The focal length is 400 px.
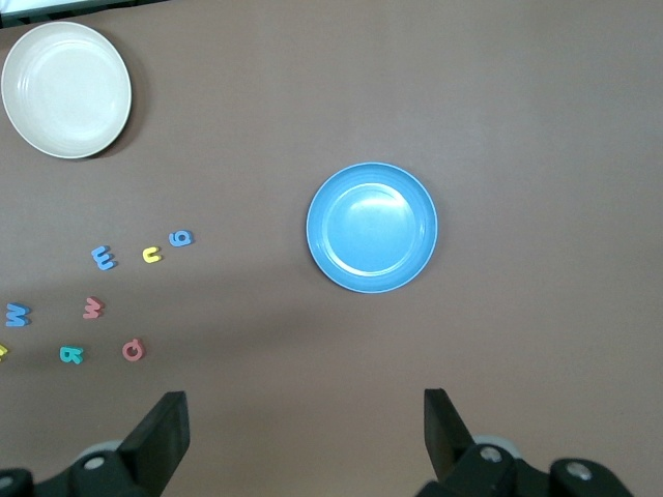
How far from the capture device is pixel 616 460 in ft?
2.14

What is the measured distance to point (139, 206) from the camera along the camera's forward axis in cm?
63.5

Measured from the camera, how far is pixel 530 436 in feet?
2.14

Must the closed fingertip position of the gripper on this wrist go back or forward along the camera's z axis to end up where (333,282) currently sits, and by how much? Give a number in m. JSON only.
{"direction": "forward", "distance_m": 0.474}

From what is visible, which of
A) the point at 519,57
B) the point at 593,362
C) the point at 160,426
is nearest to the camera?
the point at 160,426

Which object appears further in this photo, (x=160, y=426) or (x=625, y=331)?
(x=625, y=331)

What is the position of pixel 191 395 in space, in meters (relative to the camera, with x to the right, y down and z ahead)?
(-0.238, 0.242, 0.665)

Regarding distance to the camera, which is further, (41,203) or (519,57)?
(41,203)

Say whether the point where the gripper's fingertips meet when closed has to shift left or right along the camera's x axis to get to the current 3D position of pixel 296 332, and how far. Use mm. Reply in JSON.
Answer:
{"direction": "left", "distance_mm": 49}

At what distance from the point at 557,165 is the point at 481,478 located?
624 mm

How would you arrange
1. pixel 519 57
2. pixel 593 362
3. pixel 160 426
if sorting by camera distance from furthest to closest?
pixel 593 362 → pixel 519 57 → pixel 160 426

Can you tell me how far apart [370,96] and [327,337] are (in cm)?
38.1

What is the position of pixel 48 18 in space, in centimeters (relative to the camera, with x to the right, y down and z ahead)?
(-44.7, -36.4, 62.3)

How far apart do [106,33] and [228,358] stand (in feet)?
1.78

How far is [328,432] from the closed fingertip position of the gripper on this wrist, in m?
0.56

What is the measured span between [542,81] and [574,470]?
0.64 m

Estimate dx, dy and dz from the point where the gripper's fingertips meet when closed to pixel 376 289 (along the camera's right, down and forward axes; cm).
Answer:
(7.6, 0.0, 45.1)

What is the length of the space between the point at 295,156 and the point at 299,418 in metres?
0.43

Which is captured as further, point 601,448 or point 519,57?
point 601,448

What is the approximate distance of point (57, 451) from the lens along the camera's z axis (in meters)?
0.68

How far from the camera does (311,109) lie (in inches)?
24.06

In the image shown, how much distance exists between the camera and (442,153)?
61.1cm

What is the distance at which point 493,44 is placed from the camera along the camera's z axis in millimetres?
592

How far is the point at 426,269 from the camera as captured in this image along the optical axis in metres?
0.63

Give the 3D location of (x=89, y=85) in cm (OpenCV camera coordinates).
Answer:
(-37.6, -25.4, 61.1)

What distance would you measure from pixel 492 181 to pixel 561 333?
0.27 metres

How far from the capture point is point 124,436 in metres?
0.68
